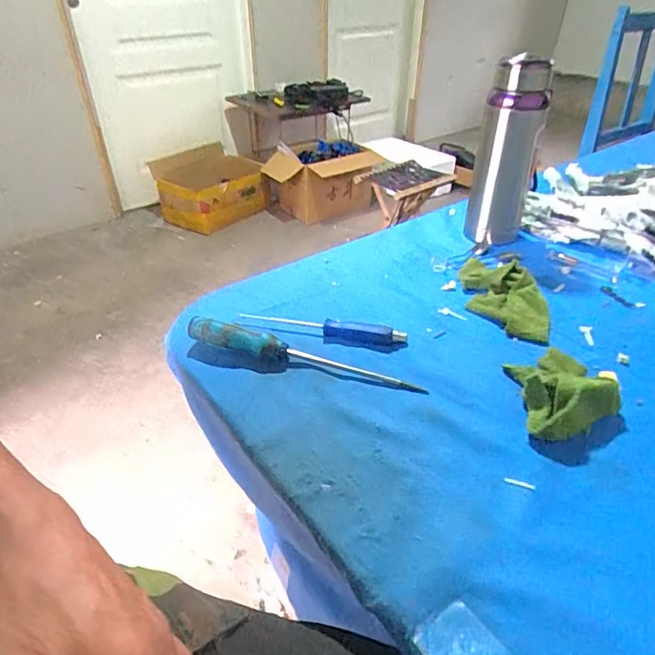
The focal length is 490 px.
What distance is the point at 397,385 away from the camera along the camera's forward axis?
0.469 metres

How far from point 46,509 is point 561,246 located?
0.689 metres

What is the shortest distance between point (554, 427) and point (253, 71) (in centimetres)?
241.2

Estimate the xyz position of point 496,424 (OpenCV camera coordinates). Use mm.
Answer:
(150, 85, 432)

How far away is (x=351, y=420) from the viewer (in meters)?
0.438

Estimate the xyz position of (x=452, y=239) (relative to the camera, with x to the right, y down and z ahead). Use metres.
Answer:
(0.184, -0.130, 0.720)

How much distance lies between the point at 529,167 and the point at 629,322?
0.873 ft

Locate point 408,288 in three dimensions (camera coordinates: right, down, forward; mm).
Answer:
(104, -50, 623)

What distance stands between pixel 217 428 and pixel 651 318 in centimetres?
49.7

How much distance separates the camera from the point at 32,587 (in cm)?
23.4

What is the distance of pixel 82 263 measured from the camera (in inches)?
75.48

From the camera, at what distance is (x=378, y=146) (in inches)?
104.02

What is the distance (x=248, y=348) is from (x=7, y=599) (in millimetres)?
295

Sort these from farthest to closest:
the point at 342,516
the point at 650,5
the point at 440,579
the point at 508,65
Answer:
1. the point at 650,5
2. the point at 508,65
3. the point at 342,516
4. the point at 440,579

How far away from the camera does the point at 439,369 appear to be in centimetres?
49.1

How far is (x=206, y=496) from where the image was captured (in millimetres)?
1116

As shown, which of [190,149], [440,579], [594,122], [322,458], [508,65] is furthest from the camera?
[190,149]

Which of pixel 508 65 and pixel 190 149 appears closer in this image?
pixel 508 65

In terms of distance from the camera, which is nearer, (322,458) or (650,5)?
(322,458)

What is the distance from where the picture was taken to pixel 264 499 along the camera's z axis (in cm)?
48.9

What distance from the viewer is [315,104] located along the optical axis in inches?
101.49

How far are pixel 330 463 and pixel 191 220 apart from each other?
1.900 m

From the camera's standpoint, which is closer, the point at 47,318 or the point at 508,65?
the point at 508,65
